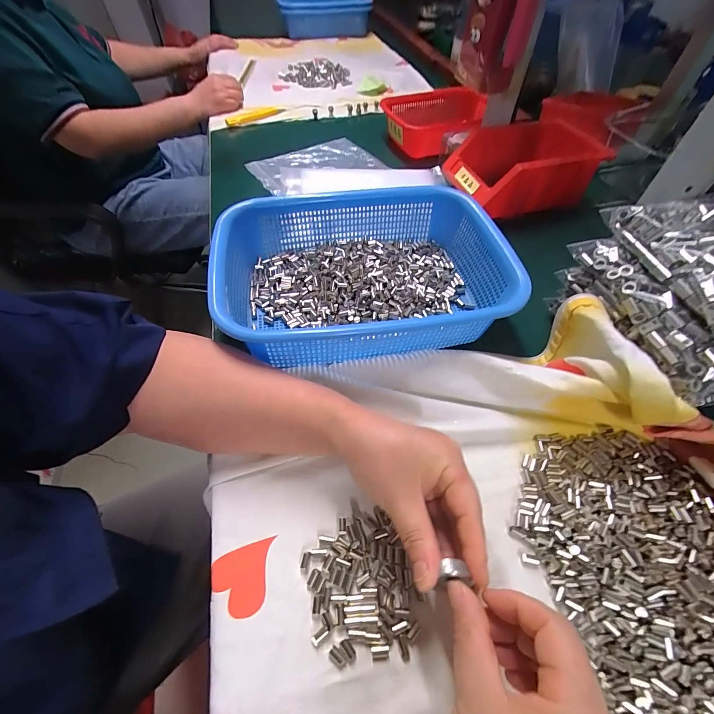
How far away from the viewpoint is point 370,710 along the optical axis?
0.195m

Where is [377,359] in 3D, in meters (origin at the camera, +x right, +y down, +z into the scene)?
(0.019, 0.003, 0.311)

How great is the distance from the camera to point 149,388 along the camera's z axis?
24.7 centimetres

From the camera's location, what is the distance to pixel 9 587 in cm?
16.9

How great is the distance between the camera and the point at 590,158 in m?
0.435

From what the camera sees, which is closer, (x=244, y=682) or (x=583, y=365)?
(x=244, y=682)

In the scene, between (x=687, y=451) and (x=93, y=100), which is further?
(x=93, y=100)

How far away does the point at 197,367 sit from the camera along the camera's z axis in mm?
250

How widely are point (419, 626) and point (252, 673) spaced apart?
107mm

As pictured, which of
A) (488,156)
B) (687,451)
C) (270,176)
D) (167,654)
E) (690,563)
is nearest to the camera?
(690,563)

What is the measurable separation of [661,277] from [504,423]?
16.3 centimetres

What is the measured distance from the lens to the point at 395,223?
0.415 metres

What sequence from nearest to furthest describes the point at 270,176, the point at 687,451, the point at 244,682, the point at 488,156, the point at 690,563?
1. the point at 244,682
2. the point at 690,563
3. the point at 687,451
4. the point at 488,156
5. the point at 270,176

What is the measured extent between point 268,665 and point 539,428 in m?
0.265

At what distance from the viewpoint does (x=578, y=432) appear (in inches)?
11.73

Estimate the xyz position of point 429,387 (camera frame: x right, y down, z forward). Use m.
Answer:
(0.066, 0.028, 0.302)

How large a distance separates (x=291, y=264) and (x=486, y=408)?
267 mm

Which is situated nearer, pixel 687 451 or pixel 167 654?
pixel 687 451

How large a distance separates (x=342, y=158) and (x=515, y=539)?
62.6 centimetres

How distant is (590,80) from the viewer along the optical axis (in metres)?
0.632

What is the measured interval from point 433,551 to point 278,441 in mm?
126

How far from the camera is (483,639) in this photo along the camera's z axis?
0.166 m

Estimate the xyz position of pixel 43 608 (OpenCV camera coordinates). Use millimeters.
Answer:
(-166, 133, 177)
